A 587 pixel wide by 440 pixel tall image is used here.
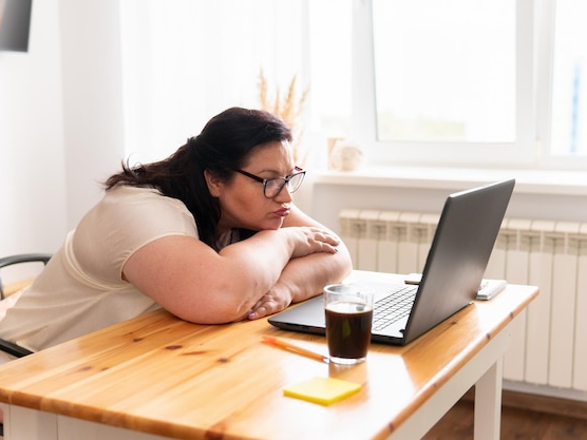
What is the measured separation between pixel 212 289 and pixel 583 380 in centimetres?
189

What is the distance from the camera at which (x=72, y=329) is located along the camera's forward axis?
181 cm

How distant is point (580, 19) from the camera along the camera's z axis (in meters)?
3.14

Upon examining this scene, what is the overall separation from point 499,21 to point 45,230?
7.00 ft

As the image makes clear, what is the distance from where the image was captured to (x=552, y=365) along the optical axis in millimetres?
3021

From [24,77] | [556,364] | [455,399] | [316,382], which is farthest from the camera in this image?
[24,77]

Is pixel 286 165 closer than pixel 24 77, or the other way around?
pixel 286 165

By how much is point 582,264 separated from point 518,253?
0.22m

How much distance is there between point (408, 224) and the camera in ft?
10.6

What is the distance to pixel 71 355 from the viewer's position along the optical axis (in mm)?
1411

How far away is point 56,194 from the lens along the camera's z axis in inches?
148

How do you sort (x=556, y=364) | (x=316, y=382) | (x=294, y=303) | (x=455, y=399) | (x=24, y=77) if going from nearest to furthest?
(x=316, y=382), (x=455, y=399), (x=294, y=303), (x=556, y=364), (x=24, y=77)

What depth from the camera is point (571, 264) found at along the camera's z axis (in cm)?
294

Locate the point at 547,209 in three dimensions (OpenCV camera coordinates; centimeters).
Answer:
(93, -4, 304)

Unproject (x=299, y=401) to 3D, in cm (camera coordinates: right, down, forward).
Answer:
(1, 26, 117)

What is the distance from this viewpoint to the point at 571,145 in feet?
10.7

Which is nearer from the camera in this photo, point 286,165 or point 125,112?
point 286,165

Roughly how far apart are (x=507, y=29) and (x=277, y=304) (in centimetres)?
201

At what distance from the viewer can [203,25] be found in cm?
344

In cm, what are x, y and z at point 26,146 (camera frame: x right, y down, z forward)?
(-115, -32, 358)

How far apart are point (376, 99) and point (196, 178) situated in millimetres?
1863

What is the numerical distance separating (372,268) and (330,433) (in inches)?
89.5

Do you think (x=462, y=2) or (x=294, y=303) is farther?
(x=462, y=2)
